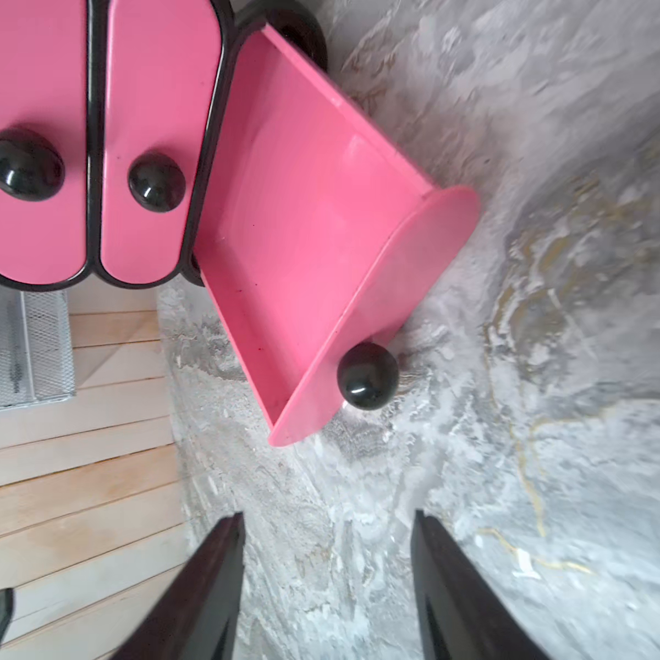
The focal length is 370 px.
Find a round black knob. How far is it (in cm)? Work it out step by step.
Pixel: (23, 163)
Endpoints: (0, 188), (47, 142)
Size in the image = √((47 - 0)² + (188 - 142)²) = 66 px
True size ≈ 2.9 cm
Depth = focal length · true size / size in the image = 370 · 2.9 / 66 = 16.3 cm
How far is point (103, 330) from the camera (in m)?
0.66
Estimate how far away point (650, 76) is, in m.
0.11
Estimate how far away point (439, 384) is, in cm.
18.1
